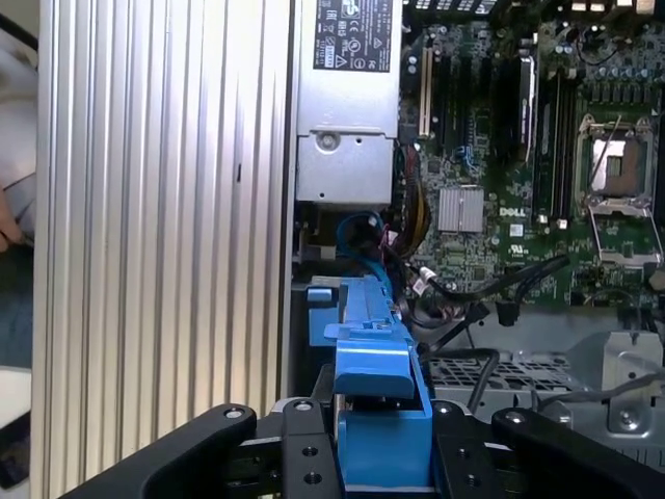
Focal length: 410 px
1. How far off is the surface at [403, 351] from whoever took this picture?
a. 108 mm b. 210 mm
a
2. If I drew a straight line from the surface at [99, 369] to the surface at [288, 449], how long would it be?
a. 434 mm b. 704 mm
a
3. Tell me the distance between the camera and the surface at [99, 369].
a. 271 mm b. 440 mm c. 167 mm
b
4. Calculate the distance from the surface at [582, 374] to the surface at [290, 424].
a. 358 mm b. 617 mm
a
